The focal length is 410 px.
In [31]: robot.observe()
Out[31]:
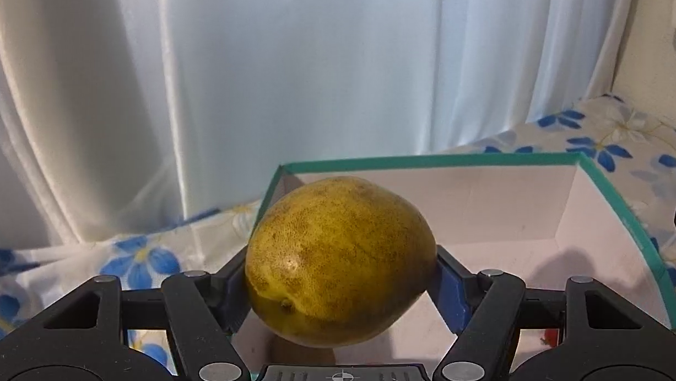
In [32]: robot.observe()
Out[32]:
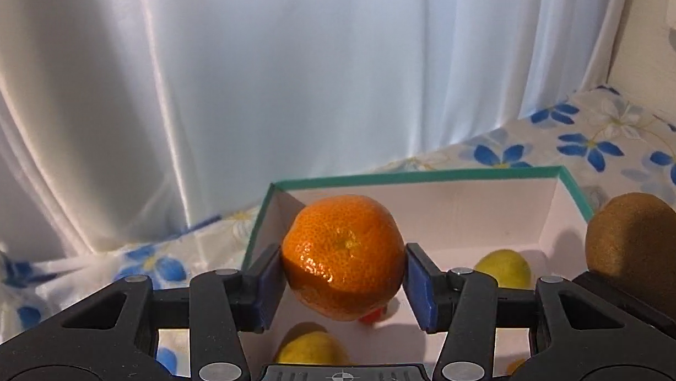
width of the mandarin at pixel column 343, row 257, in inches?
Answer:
1.6 inches
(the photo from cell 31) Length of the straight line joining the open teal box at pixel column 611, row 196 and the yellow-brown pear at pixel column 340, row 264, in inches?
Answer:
11.6 inches
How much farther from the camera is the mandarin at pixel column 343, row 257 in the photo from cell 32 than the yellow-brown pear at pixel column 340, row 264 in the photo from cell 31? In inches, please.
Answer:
0.8 inches
